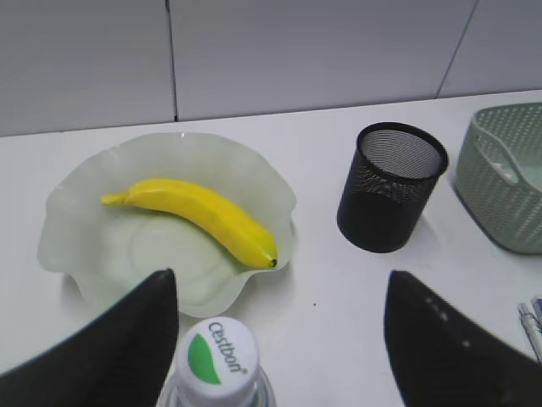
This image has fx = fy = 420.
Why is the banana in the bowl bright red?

It isn't red; it's yellow.

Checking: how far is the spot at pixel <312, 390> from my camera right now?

31.2 centimeters.

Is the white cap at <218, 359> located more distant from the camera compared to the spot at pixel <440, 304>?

Yes.

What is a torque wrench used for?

It is used to tighten a bolt or nut to a set torque.

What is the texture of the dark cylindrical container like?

It has a fine mesh surface.

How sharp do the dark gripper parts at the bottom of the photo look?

They look blurry and out of focus.

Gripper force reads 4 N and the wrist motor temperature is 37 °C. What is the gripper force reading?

4 N

